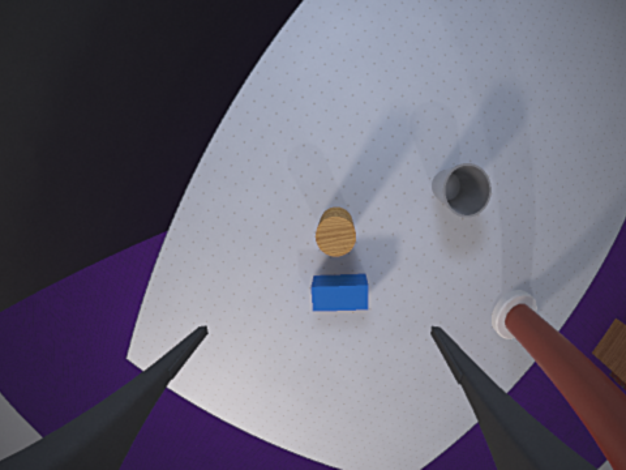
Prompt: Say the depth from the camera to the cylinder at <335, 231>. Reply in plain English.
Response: Maybe 0.353 metres.

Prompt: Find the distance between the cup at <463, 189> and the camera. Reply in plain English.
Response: Roughly 0.396 metres from the viewpoint.

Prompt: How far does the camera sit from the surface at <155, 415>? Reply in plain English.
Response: 1.689 metres from the camera.

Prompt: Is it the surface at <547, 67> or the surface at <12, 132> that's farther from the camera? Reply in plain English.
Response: It would be the surface at <547, 67>.

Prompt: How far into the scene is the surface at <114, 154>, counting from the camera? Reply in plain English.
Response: Somewhere near 0.592 metres.

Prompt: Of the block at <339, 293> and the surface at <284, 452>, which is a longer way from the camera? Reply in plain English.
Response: The surface at <284, 452> sits farther back.

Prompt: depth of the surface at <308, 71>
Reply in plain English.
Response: About 0.392 metres from the camera.

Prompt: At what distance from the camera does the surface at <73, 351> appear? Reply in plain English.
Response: Close to 1.651 metres.

